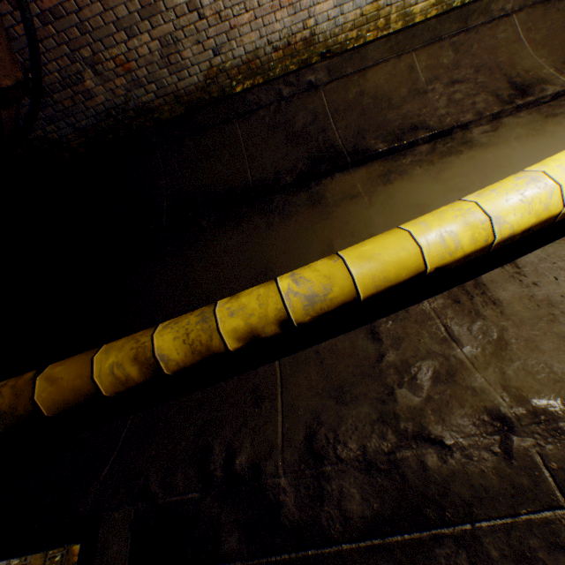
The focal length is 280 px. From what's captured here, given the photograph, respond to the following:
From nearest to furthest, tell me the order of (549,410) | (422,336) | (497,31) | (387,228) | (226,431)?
1. (549,410)
2. (226,431)
3. (422,336)
4. (387,228)
5. (497,31)

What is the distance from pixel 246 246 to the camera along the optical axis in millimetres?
3299

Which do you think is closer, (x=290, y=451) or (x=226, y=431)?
(x=290, y=451)

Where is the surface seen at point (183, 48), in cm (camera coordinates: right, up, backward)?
(-122, 289, -348)

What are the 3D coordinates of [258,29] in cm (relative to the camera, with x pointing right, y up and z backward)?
(-30, 309, -345)

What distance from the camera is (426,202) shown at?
9.66 feet

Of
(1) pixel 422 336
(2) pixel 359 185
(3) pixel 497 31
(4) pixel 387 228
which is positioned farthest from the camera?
(3) pixel 497 31

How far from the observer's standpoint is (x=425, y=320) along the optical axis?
6.97 feet

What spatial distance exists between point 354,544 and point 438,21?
210 inches

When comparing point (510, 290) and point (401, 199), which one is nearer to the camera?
point (510, 290)

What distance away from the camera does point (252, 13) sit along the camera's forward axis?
10.9 ft

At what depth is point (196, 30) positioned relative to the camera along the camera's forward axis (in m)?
3.37

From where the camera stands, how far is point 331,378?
6.59ft

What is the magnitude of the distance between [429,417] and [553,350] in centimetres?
89

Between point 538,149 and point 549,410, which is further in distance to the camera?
point 538,149

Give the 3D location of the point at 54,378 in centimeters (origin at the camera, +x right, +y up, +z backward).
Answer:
(-166, -70, -206)

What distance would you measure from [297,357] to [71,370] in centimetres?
166

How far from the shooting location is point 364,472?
1.49 m

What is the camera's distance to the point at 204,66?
3.66 m

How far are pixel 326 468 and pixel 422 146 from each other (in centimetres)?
356

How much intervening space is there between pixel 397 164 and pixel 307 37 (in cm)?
202

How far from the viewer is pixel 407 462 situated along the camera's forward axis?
1465 mm

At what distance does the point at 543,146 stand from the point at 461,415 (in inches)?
122
